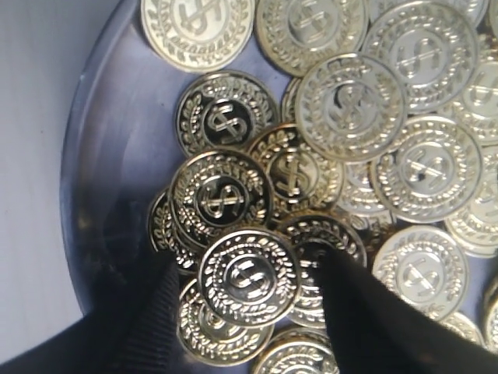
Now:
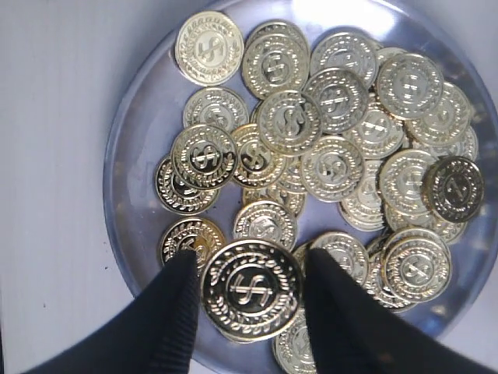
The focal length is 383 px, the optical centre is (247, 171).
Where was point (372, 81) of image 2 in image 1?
[480, 14]
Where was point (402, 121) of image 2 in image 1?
out of view
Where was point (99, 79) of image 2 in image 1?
[37, 87]
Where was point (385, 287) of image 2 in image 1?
out of view
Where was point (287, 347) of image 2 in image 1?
out of view
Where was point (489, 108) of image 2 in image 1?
out of view
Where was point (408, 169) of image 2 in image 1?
out of view
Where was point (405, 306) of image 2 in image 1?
out of view
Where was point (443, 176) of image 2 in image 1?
out of view
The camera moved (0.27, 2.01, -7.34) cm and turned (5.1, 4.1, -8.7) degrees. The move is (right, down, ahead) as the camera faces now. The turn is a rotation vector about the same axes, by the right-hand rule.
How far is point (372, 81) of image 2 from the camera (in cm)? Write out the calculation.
In image 1: (480, 14)
Lens distortion: small
Without the rotation = (480, 14) rotated by (-5.1, -4.1, 8.7) degrees = (455, 90)
Disparity in x = 455 - 372 = 83 px
Pixels from centre = 455 - 247 = 208 px
Depth = (focal length * move right - pixels from centre * move ahead) / disparity = (383 * 0.27 - 208 * (-7.34)) / 83 = (103.41 - (-1526.72)) / 83 = 1630.13 / 83 = 19.6 cm
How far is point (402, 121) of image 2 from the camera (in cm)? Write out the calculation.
In image 1: out of view, so can't triangulate
Depth: about 19.9 cm
